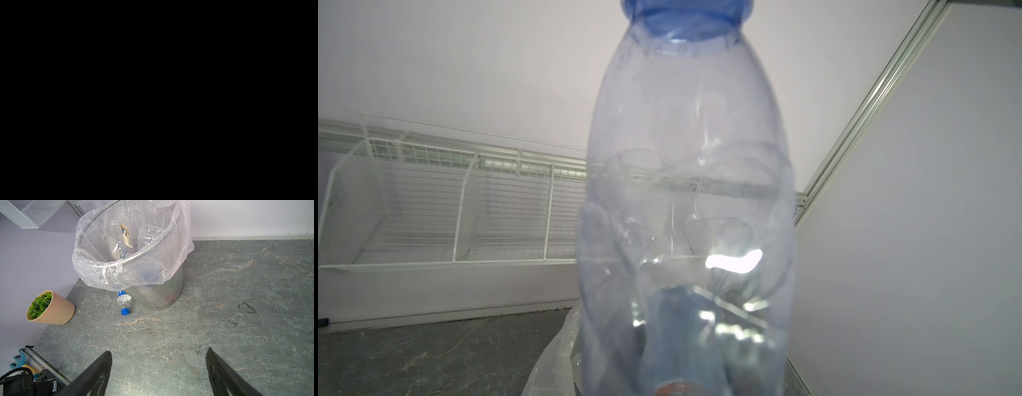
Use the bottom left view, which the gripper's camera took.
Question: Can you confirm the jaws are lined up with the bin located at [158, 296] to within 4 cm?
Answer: no

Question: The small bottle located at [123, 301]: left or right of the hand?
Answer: left

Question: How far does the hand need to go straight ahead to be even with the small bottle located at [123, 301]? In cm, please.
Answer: 32.8 cm

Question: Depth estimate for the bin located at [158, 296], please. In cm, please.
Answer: 34.2 cm

